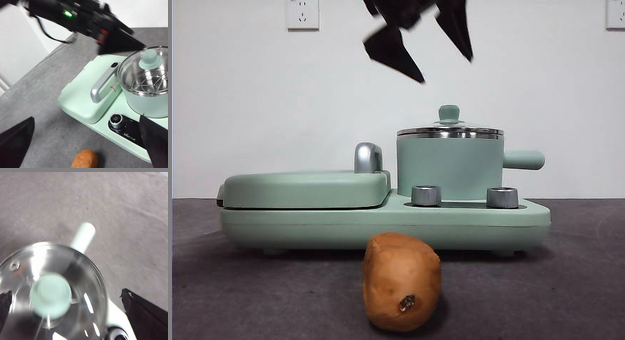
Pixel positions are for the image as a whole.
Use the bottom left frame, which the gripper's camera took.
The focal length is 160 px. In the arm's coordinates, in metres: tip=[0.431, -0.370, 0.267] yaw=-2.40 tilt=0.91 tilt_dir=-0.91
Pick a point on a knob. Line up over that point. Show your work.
Knob: pixel (50, 295)
Spot straight below the gripper: (61, 313)
Error right in the image ~ -0.013 m
Error up in the image ~ 0.012 m
Image right, in the arm's axes = (cos(yaw), sin(yaw)) = (cos(-2.40), sin(-2.40)) = (-0.737, -0.675)
Image up, in the arm's axes = (-sin(yaw), cos(yaw)) = (0.675, -0.737)
Move = error right * image right + error up * image up = -0.013 * (-0.737, -0.675) + 0.012 * (0.675, -0.737) = (0.018, 0.000) m
Goal = tip + move = (0.431, -0.370) + (0.018, 0.000) = (0.449, -0.370) m
Length of the move = sqrt(0.018**2 + 0.000**2) = 0.018 m
Lined up already (within 0.02 m)? 0.018 < 0.02, so yes
